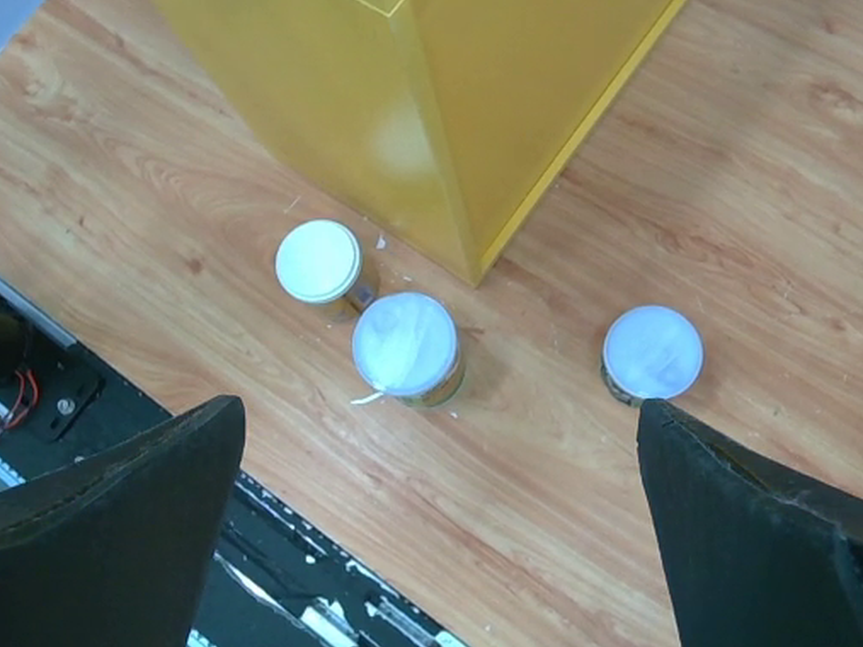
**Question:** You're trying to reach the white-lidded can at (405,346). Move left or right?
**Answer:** Going by the photo, left.

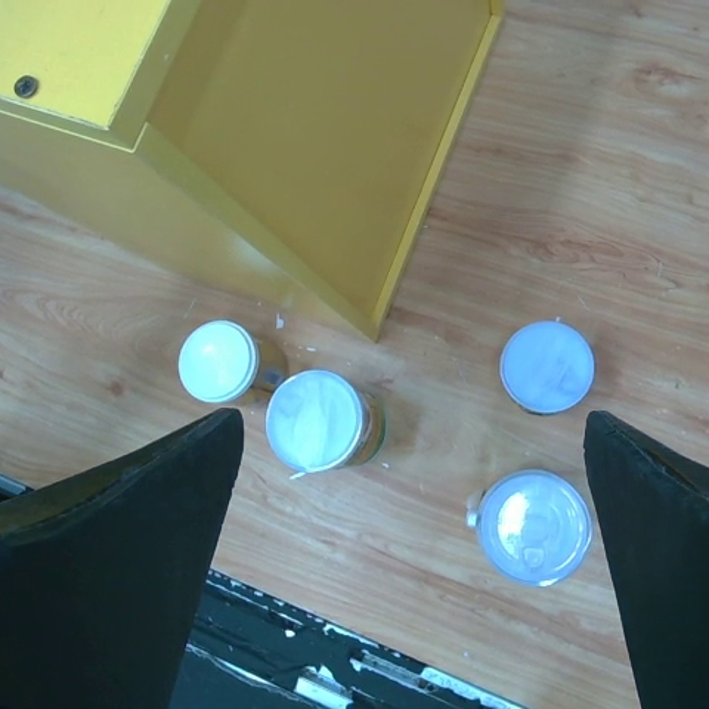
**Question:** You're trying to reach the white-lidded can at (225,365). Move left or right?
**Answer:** Going by the photo, left.

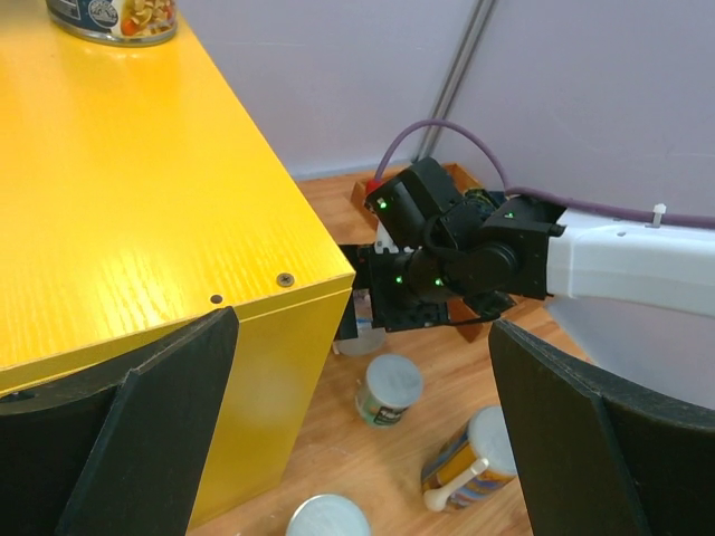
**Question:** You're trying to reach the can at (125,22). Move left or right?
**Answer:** Going by the photo, left.

